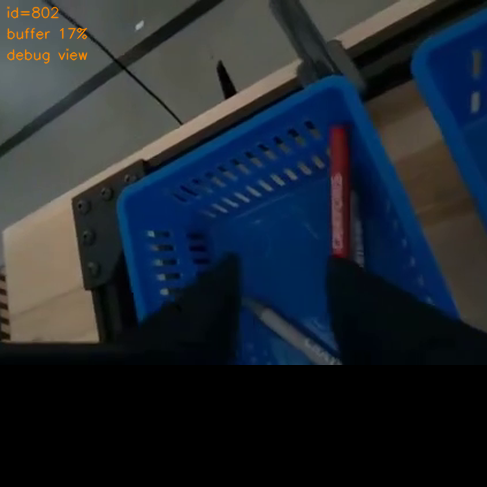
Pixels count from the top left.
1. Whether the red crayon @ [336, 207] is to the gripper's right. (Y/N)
Y.
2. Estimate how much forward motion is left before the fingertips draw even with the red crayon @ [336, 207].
1.4 inches.
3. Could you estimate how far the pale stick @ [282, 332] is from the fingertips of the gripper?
3.0 inches.
